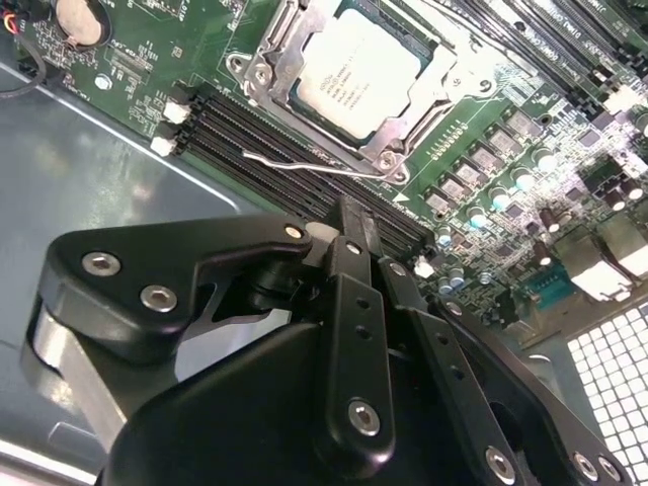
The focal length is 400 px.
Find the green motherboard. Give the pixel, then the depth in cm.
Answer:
[132,46], 18.5 cm

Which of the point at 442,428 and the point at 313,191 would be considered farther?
the point at 313,191

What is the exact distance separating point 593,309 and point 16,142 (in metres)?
0.288

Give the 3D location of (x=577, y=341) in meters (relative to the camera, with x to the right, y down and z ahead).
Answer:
(0.132, 0.052, 0.205)

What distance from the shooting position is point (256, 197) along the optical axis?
227 millimetres

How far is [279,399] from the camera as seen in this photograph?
2.66 inches

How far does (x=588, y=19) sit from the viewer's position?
5.96 inches

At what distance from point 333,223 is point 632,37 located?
0.135 metres

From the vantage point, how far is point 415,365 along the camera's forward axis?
8.9 centimetres

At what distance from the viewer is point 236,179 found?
0.723ft

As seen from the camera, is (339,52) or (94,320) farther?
(339,52)

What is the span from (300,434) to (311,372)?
0.014 m

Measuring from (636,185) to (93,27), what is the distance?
0.837 ft

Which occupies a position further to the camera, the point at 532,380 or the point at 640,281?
the point at 640,281

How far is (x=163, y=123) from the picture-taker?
0.615 feet

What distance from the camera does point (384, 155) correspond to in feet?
0.636

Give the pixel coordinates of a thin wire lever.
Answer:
[321,169]

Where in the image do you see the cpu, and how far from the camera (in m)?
[357,76], 0.171 m

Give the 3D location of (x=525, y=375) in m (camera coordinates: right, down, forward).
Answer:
(0.052, 0.034, 0.101)

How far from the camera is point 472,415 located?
73 mm
